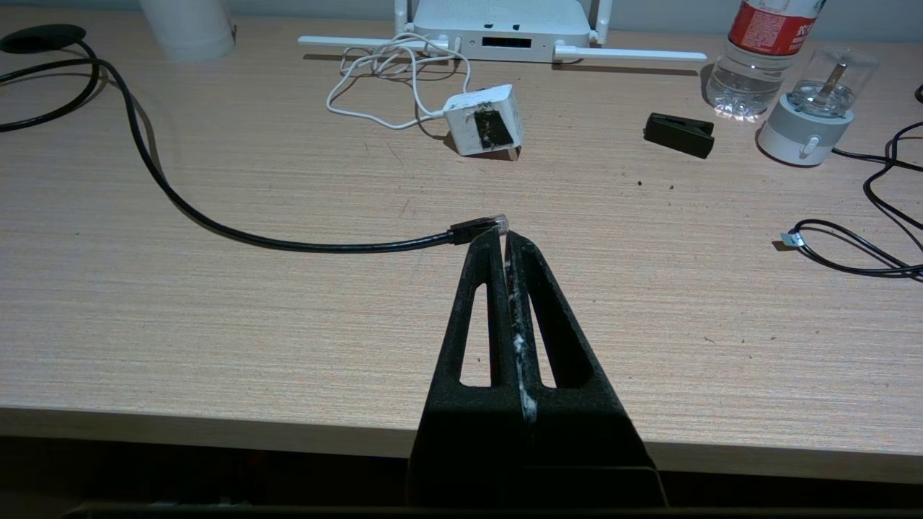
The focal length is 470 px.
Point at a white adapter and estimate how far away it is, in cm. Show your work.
Pixel: (482, 110)
Endpoints: (450, 134), (520, 119)
Span in pixels = √((520 − 450)² + (134 − 119)²) = 72 px
Actual span ≈ 6.1 cm
Depth = focal length × actual span / span in pixels = 470 × 6.1 / 72 = 39.8 cm
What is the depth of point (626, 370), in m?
0.27
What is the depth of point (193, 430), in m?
0.26
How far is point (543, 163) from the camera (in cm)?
41.8
